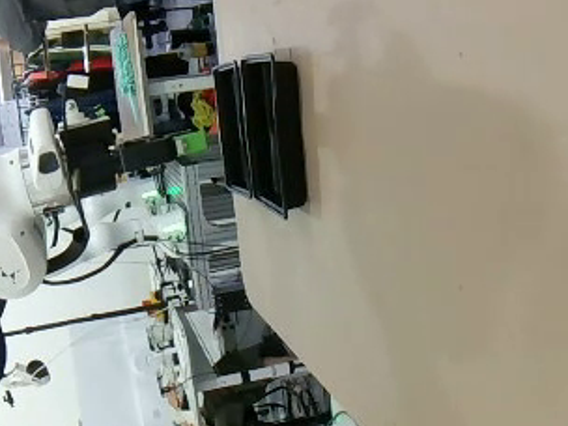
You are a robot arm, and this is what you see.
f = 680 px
depth from camera for point (105, 410)
Answer in feet. Answer in a sentence.
The picture puts point (105, 410) at a depth of 8.2 feet.
Looking at this photo, what's the depth of point (294, 243)? Answer in feet. Answer in a sentence.
The camera is separated from point (294, 243) by 2.8 feet.
Which is more close to camera, point (131, 286) or point (150, 234)? Answer in a sentence.
Comparing point (131, 286) with point (150, 234), the nearer to the camera is point (150, 234).
What is the distance between point (240, 357) and point (518, 120), measured point to point? Answer in feet. Answer in a sentence.
Going straight from point (240, 357) to point (518, 120) covers 9.5 feet.
Could you tell me how far apart point (367, 200) and point (294, 243) really are? Answer in feet. Answer in a sentence.
A straight line from point (367, 200) to point (294, 243) would be 0.8 feet long.
Depth estimate for point (518, 120), please. Answer in feet. Answer in a sentence.
Point (518, 120) has a depth from the camera of 1.3 feet.
Distance from camera: which is greater, point (240, 357) or point (367, 200)? Answer in a sentence.
Of point (240, 357) and point (367, 200), the one with the larger depth is point (240, 357).
From point (105, 410), how far is point (150, 234)? Answer in feet. Answer in a sentence.
distance from point (105, 410) to point (150, 234) is roughly 2.4 feet
